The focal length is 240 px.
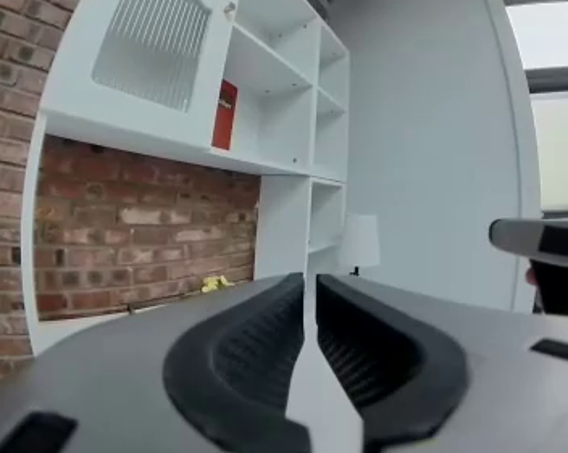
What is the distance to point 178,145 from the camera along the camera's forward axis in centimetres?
44.4

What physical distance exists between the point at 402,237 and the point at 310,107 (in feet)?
2.689

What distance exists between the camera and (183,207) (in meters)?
0.797

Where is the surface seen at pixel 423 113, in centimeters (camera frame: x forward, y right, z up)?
(105.3, 73.6, 56.0)

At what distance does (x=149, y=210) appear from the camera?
711mm

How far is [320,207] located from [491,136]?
36.00 inches

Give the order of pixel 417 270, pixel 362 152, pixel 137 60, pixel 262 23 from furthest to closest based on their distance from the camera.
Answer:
pixel 362 152 > pixel 417 270 > pixel 262 23 > pixel 137 60

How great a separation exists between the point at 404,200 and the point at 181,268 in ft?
3.433

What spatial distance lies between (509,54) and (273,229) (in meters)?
1.469

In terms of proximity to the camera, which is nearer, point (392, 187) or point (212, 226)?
point (212, 226)

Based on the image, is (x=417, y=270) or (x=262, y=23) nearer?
(x=262, y=23)

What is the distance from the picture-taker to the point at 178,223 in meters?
0.794

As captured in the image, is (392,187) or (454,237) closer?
(454,237)

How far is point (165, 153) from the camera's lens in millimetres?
582

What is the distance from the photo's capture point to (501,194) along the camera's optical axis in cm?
89.1

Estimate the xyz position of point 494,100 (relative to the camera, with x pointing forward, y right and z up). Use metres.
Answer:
(0.836, 1.049, 0.556)

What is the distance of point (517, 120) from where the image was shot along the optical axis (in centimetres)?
78.4

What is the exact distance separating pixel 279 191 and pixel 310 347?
20.59 inches

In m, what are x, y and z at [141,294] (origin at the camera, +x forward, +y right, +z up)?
(0.729, -0.434, -0.225)

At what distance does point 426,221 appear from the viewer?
110.9 centimetres

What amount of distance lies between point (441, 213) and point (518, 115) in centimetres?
63.1

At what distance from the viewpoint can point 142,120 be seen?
0.355 meters

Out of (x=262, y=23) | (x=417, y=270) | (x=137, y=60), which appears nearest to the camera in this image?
(x=137, y=60)
